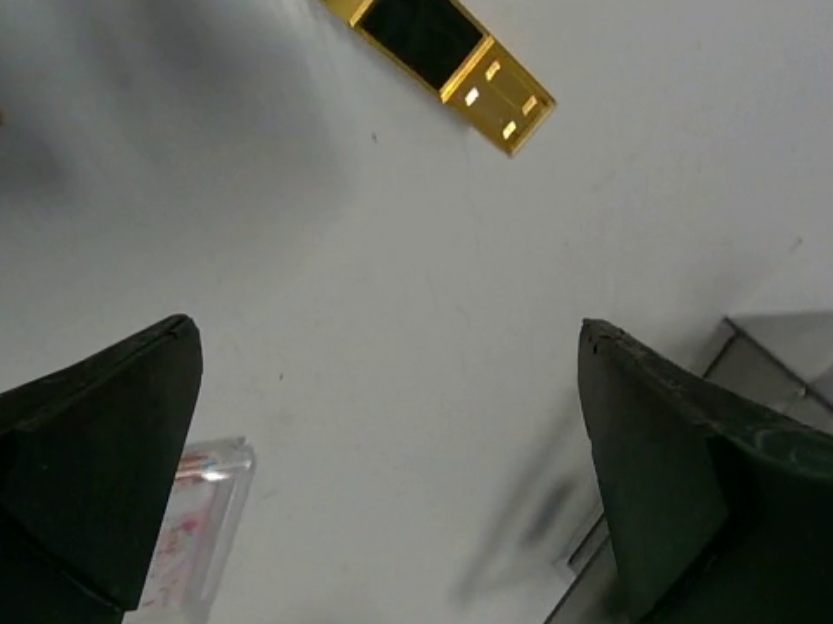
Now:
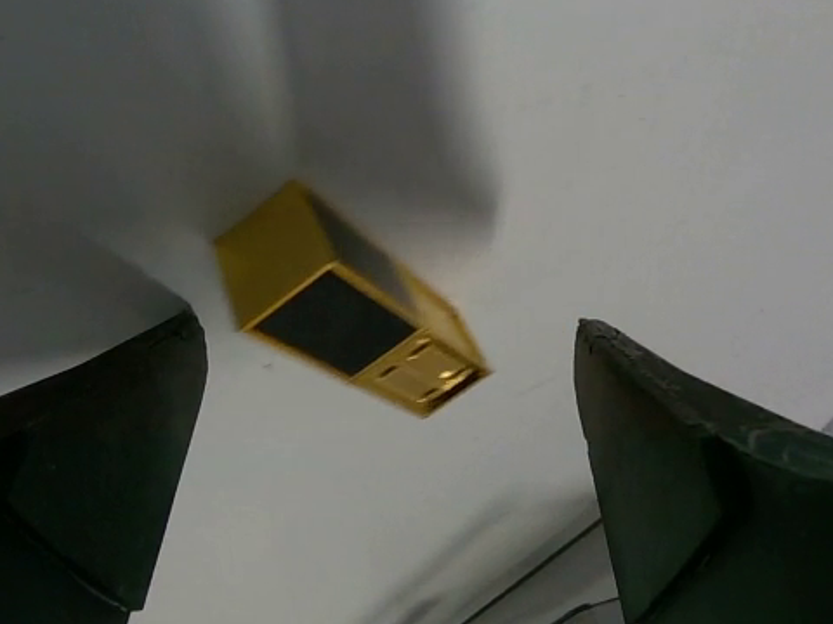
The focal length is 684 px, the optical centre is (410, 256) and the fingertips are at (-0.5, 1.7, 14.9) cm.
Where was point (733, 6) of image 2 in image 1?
out of view
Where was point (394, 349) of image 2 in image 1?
[470, 61]
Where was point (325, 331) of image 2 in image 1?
[411, 34]
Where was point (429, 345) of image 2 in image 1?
[500, 61]
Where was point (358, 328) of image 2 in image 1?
[437, 33]
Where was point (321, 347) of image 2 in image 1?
[411, 53]
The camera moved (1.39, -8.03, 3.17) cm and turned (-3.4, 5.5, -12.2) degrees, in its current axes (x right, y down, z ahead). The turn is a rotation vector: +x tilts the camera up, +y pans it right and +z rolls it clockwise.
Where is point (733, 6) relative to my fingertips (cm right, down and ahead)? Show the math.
In image 1: out of view, so can't triangulate
Depth by eye ≈ 14.5 cm
Right of the camera = (x - centre x) · depth / focal length = (733 - 410) · 14.5 / 684 = 6.8 cm
Down from the camera = (y - centre y) · depth / focal length = (6 - 256) · 14.5 / 684 = -5.3 cm
From the fingertips = (right, down, depth) - fingertips = (6.8, -5.3, 14.5) - (-0.5, 1.7, 14.9) = (7.3, -7.0, -0.4) cm
Would the fingertips close on that exact spot? no
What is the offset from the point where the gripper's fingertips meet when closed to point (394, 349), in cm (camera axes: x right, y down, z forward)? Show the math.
In image 1: (470, 61)
Lens distortion: small
Without the rotation = (470, 61) rotated by (3.4, -5.5, 12.2) degrees = (450, 28)
Disparity in y = 28 - 349 = -321 px
Pixels from centre = 28 - 256 = -228 px
Depth = (focal length · move down - pixels from centre · move ahead) / disparity = (684 · (-8.03) - (-228) · 3.17) / (-321) = (-5492.52 - (-722.76)) / (-321) = -4769.76 / (-321) = 14.9 cm
Right of the camera = (x - centre x) · depth / focal length = (394 - 410) · 14.9 / 684 = -0.3 cm
Down from the camera = (y - centre y) · depth / focal length = (349 - 256) · 14.9 / 684 = 2.0 cm
From the fingertips = (right, down, depth) - fingertips = (-0.3, 2.0, 14.9) - (-0.5, 1.7, 14.9) = (0.2, 0.3, 0.0) cm
Would the fingertips close on that exact spot? yes
